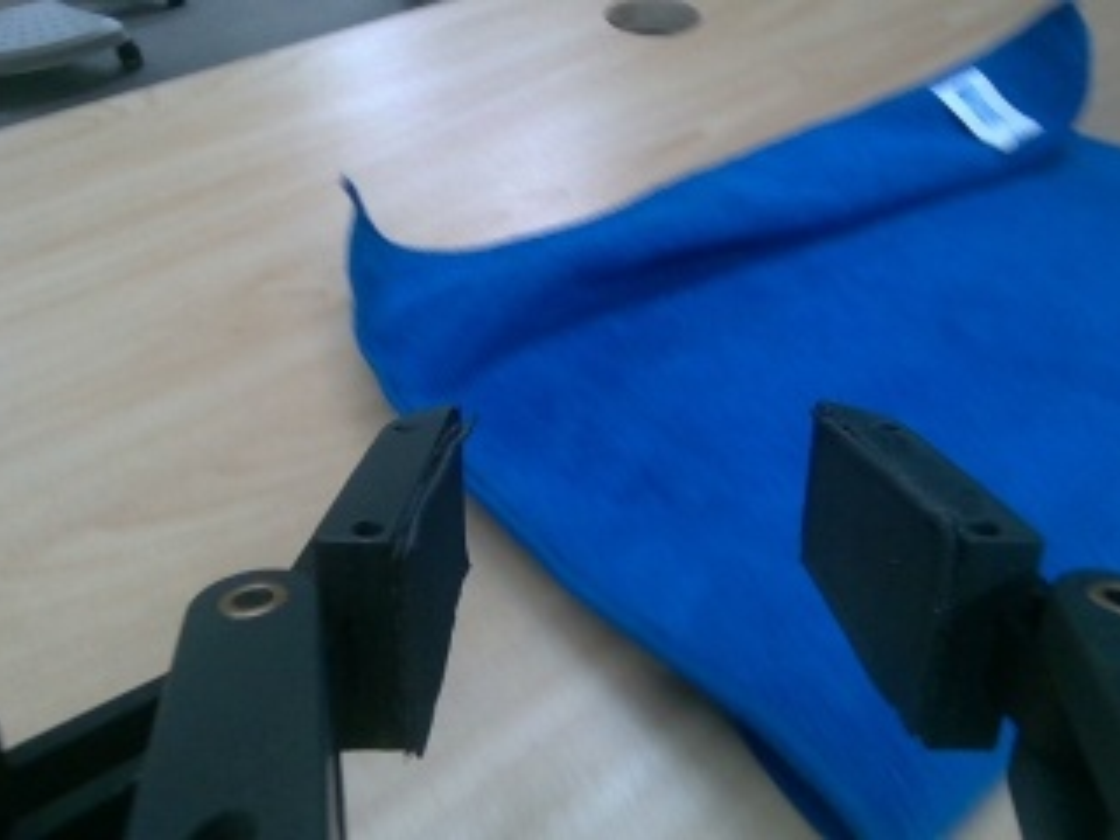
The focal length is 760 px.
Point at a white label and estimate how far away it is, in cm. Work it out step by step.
Location: (1002, 127)
Endpoints: (950, 80), (1021, 142)
Span in pixels = √((1021 − 950)² + (142 − 80)²) = 94 px
Real span ≈ 3.5 cm
Depth = focal length × real span ÷ span in pixels = 760 × 3.5 ÷ 94 = 28.3 cm
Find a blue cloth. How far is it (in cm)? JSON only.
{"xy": [1034, 295], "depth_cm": 24.4}
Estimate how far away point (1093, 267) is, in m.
0.25
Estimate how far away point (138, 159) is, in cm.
30.8
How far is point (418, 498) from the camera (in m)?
0.08
